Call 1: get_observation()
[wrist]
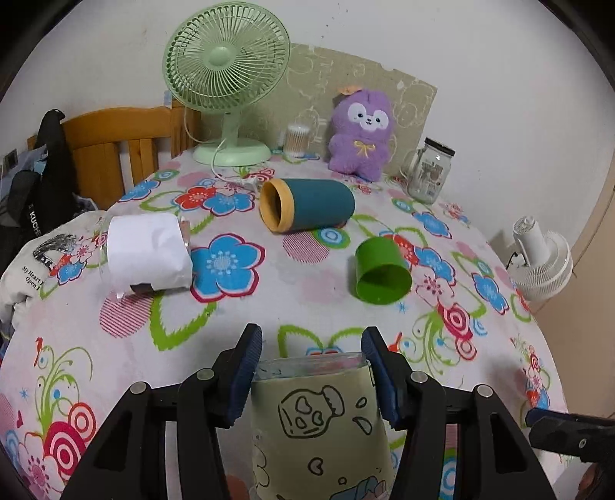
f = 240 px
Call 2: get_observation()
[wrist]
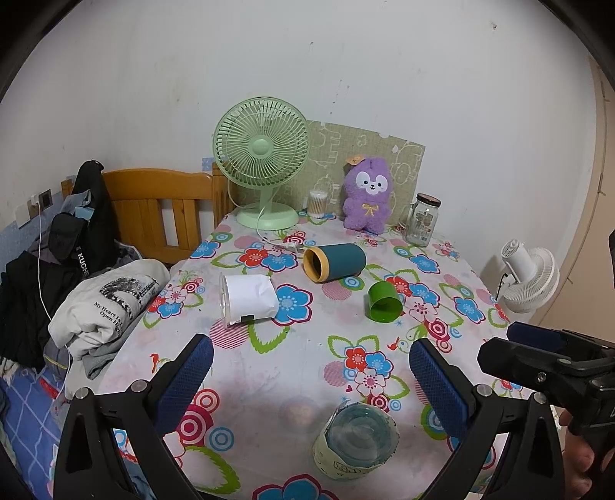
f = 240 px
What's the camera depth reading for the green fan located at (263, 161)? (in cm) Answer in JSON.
{"value_cm": 45.9}
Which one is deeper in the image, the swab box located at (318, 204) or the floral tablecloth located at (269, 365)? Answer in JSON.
{"value": "swab box"}
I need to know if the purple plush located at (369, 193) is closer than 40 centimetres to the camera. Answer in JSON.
{"value": false}
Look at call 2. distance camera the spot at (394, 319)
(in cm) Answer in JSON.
{"value_cm": 35.9}
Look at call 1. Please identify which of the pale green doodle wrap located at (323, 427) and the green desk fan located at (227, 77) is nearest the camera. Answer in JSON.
{"value": "pale green doodle wrap"}
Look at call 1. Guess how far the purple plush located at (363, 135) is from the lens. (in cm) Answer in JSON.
{"value_cm": 42.3}
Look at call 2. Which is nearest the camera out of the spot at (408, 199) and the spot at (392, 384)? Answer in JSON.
{"value": "spot at (392, 384)"}
